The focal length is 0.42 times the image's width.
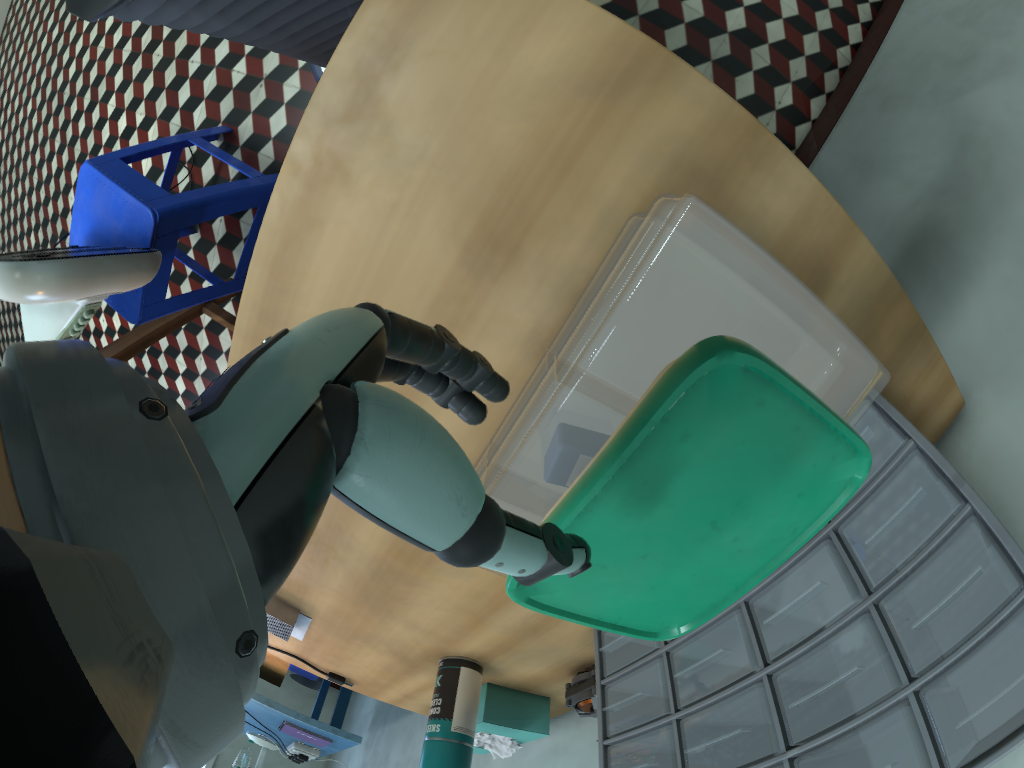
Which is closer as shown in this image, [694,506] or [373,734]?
[694,506]

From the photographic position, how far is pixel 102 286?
375 mm

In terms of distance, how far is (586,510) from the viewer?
0.166 meters

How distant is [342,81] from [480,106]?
9.2 centimetres

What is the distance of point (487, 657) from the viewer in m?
0.503

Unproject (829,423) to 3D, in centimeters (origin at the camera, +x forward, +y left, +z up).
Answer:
(13.7, -12.6, -1.6)

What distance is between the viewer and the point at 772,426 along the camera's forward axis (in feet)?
0.465

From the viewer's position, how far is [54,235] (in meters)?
0.979

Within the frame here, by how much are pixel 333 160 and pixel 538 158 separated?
130 mm

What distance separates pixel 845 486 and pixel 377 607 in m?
0.500

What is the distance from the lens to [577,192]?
0.772 ft

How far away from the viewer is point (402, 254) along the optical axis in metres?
0.260

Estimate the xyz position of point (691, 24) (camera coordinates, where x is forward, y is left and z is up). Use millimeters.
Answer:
(683, -417, 835)

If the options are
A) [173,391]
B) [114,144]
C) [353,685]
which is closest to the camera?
[353,685]

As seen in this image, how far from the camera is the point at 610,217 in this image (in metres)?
0.241

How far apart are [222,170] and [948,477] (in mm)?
1481

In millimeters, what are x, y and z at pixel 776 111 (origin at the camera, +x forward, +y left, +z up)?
(756, -646, 666)

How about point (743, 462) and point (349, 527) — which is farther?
point (349, 527)

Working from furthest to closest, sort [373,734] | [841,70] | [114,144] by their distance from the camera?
1. [373,734]
2. [114,144]
3. [841,70]

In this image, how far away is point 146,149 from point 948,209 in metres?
1.447

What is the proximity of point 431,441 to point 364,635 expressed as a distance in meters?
0.579

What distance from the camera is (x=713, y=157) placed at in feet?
0.707

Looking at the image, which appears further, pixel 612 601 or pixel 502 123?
pixel 502 123
